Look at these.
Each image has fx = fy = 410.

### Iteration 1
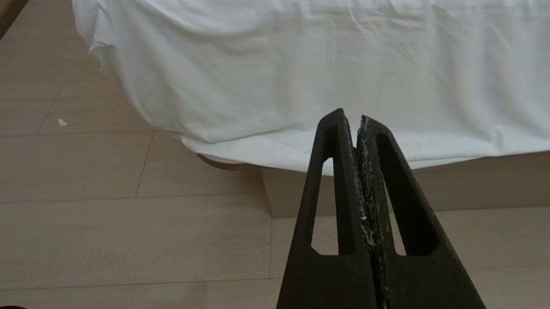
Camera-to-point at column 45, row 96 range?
116.7 cm
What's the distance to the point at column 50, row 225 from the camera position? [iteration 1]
91.5 cm
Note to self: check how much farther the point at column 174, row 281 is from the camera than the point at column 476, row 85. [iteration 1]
32.6 cm

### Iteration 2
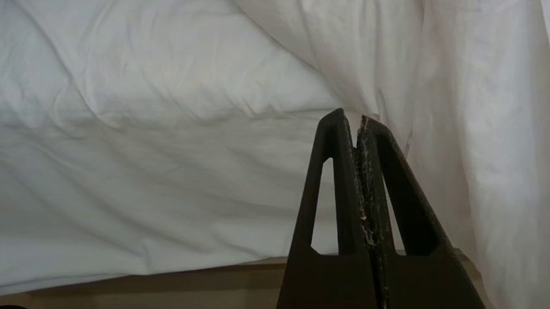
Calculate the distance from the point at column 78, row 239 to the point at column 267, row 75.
31.0 cm
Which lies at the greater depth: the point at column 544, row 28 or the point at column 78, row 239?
the point at column 78, row 239
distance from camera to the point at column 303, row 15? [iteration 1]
44.6 cm
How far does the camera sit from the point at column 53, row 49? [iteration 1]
129.0 cm

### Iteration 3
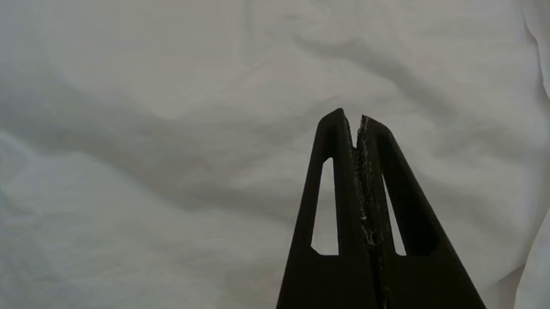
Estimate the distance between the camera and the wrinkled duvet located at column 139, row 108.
34.8 cm

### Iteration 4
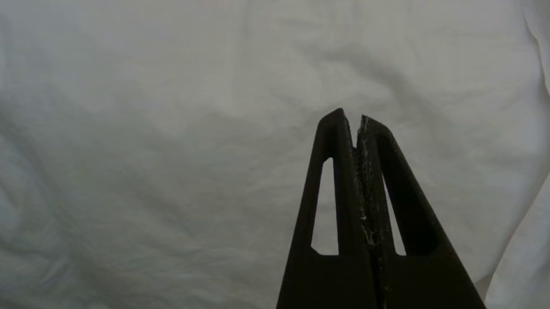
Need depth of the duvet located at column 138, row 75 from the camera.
32.7 cm
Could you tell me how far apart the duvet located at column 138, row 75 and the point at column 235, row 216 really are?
13.0 cm
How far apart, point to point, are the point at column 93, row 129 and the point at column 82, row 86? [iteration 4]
3.4 cm
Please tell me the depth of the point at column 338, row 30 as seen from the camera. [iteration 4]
30.3 cm
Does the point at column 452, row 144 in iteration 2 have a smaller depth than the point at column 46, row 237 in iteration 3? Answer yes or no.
yes
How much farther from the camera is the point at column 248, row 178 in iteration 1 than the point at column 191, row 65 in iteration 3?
59.1 cm
